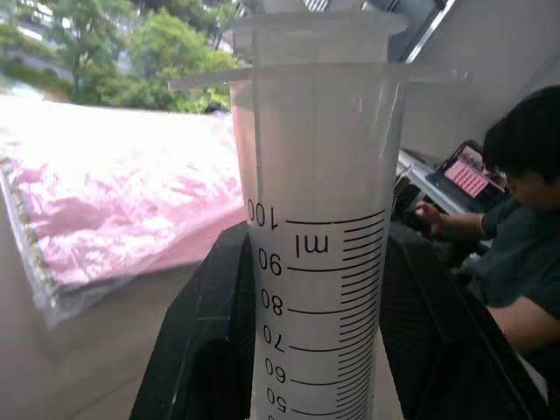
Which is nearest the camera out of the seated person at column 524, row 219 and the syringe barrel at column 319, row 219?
Of the syringe barrel at column 319, row 219 and the seated person at column 524, row 219, the one nearer the lens is the syringe barrel.

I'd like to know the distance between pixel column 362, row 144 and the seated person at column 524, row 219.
The segment joining pixel column 362, row 144 and the seated person at column 524, row 219 has a length of 104.2 centimeters.

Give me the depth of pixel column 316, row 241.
Pixel column 316, row 241 has a depth from the camera of 7.1 centimeters.

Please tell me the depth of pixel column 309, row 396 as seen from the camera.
The camera depth at pixel column 309, row 396 is 8.4 centimeters.

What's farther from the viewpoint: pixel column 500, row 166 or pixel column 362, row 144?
Between pixel column 500, row 166 and pixel column 362, row 144, the object deeper in the scene is pixel column 500, row 166.

